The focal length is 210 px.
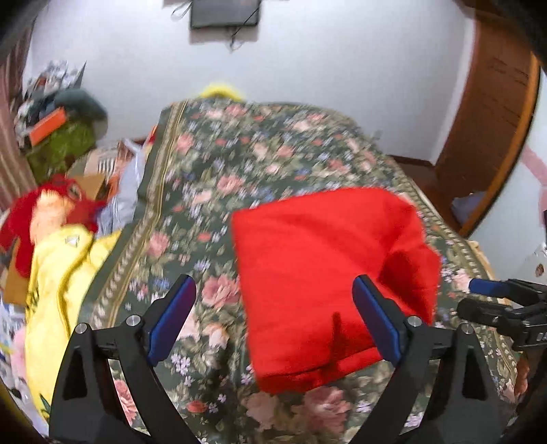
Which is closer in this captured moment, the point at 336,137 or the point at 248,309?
the point at 248,309

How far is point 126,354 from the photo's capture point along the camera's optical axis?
0.046 m

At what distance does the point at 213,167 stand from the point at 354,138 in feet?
1.323

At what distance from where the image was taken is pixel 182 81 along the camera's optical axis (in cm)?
100.4

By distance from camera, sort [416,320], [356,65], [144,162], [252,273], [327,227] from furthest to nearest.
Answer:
[356,65] > [144,162] > [327,227] > [252,273] > [416,320]

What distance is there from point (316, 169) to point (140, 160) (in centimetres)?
42.5

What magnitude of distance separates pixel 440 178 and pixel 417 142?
0.449 metres

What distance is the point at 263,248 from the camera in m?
0.219

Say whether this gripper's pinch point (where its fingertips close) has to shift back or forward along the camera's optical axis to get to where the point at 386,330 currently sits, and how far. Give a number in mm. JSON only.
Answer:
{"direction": "back", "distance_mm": 63}

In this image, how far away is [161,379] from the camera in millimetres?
155

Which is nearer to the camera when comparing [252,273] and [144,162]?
[252,273]

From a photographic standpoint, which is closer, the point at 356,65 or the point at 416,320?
the point at 416,320

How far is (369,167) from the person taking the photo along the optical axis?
0.507 metres

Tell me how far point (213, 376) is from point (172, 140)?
18.98 inches

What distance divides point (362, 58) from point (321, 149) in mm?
1173

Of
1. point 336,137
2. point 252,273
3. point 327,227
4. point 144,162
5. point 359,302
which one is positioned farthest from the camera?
point 336,137

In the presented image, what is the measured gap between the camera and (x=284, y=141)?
53.7 centimetres

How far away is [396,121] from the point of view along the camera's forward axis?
141.3 centimetres

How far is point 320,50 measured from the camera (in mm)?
979

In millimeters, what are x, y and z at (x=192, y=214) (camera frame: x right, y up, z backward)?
(-151, 11, -369)

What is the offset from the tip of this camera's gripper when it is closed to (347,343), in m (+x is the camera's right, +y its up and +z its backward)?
(0.059, -0.063, -0.008)

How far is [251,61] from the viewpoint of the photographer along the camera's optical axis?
100.3 centimetres

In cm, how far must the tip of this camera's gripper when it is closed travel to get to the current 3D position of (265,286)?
6.4

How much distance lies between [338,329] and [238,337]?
13.3cm

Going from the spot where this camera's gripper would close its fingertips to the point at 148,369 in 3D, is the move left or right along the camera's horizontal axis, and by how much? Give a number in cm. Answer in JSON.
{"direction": "left", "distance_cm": 3.8}

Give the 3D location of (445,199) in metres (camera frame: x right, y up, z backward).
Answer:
(1.550, 0.187, -1.409)

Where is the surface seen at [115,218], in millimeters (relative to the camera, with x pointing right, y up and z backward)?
(-332, 5, -349)
